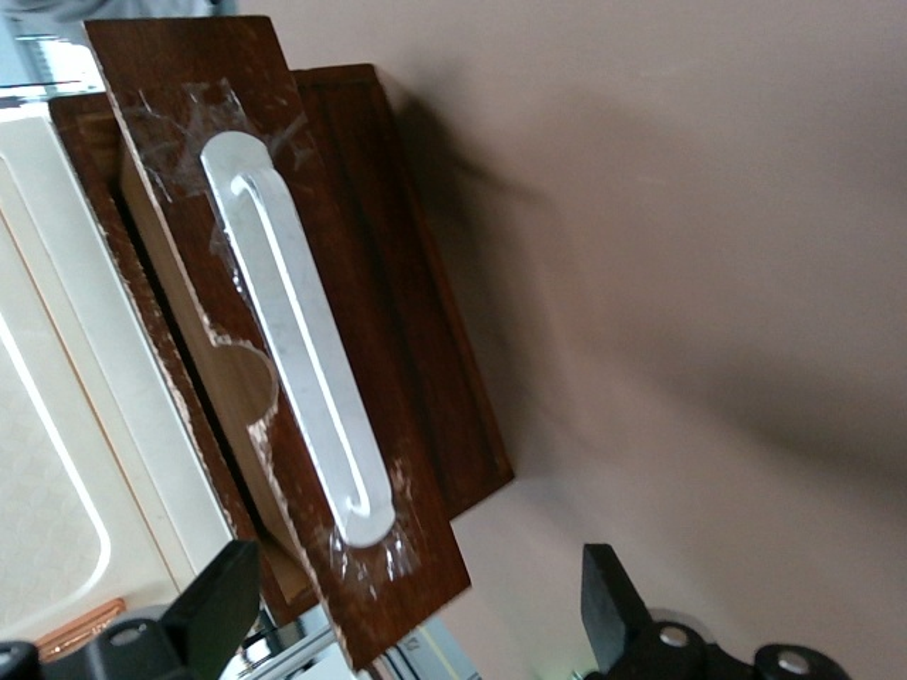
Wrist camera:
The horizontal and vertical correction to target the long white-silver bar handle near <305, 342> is 0.055 m left and 0.041 m up.
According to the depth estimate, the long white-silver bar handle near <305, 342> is 0.244 m from the camera.
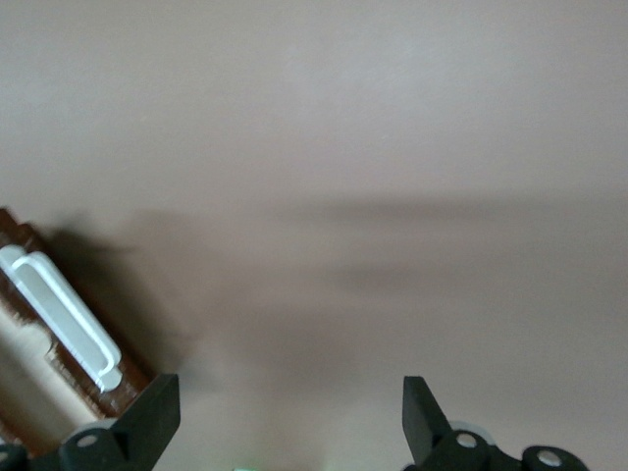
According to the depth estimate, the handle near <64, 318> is 0.451 m from the camera.
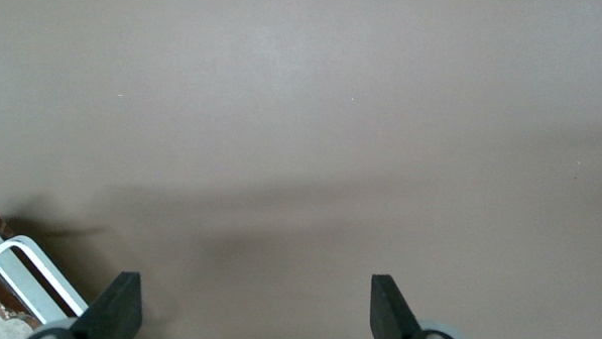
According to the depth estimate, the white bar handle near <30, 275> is 0.413 m from the camera.
